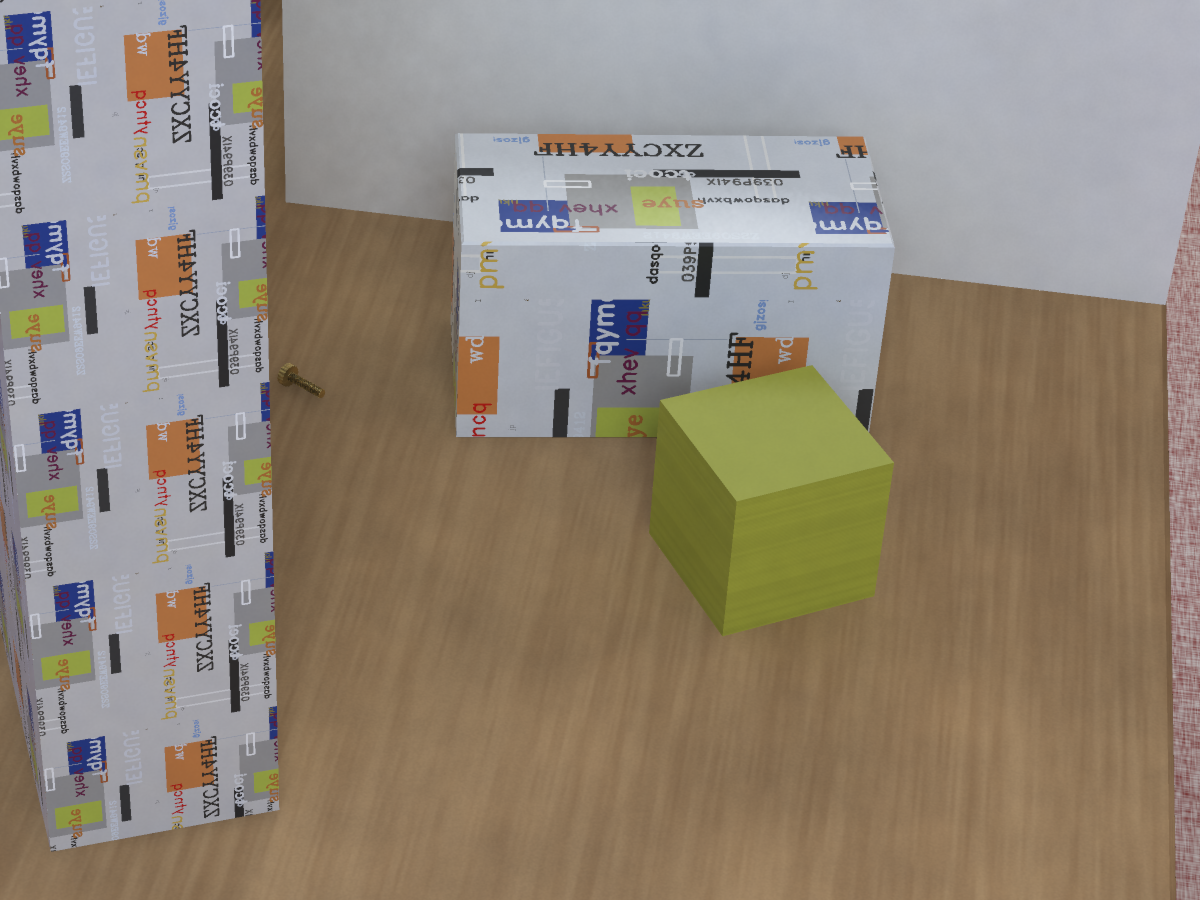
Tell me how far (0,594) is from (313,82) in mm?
245

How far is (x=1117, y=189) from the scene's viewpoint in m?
0.922

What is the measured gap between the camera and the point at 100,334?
24.81 inches

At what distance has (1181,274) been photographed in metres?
2.575

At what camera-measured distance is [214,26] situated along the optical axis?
592 mm

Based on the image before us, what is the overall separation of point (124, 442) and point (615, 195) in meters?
0.240

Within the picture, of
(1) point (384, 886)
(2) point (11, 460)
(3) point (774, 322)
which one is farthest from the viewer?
(3) point (774, 322)

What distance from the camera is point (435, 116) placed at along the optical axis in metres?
0.939

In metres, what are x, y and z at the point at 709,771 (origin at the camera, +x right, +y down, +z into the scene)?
(0.029, 0.086, 0.758)

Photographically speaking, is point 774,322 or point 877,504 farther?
point 774,322

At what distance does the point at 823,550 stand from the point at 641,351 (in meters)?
0.094

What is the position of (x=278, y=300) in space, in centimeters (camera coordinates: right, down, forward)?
(-10.5, -4.9, 92.1)

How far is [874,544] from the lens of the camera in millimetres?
806

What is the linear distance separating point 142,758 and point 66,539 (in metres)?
0.076

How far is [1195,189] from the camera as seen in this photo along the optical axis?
2693 millimetres

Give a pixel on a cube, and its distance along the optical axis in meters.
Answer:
[769, 498], 0.776 meters

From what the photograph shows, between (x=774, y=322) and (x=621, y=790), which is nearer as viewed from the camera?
(x=621, y=790)

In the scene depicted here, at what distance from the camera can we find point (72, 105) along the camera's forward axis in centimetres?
59.3
